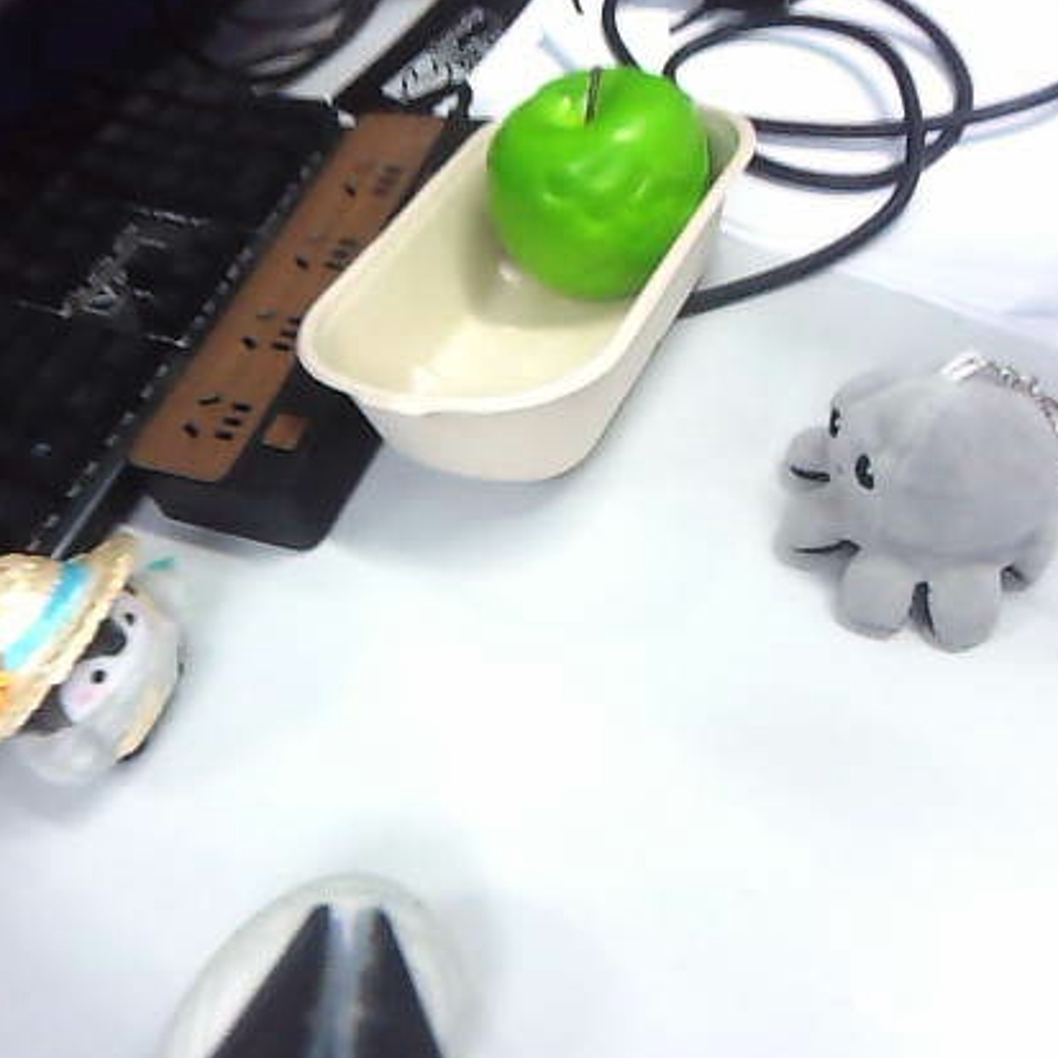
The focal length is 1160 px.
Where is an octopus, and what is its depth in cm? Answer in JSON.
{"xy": [928, 498], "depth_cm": 31.3}
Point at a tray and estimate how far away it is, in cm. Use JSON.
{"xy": [467, 370], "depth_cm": 43.0}
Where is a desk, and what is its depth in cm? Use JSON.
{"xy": [595, 795], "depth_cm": 32.2}
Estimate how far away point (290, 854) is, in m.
0.331
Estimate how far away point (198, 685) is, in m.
0.377
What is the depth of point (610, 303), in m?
0.434
